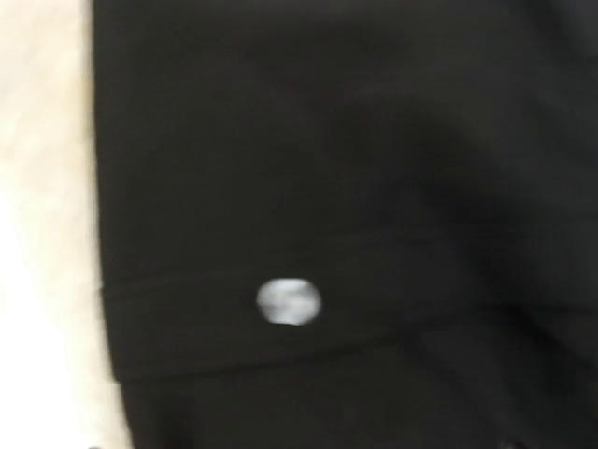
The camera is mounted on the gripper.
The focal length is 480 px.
Checking: how far is the spot at (12,142) from my camera right now in cm? Number only.
16.2
Checking: how far is the spot at (85,306) from my camera right now in cm? Number only.
15.2
Checking: how far is the spot at (53,238) from my camera right now in cm? Number only.
15.6
Checking: how far is the spot at (79,346) from my camera right now in cm? Number only.
14.8
Checking: how far is the spot at (48,15) from my camera right now in cm? Number only.
17.8
Checking: how far is the spot at (343,36) from my camera right now in cm? Number only.
18.1
How much distance separates the camera from the spot at (245,47) in cm? Number only.
17.8
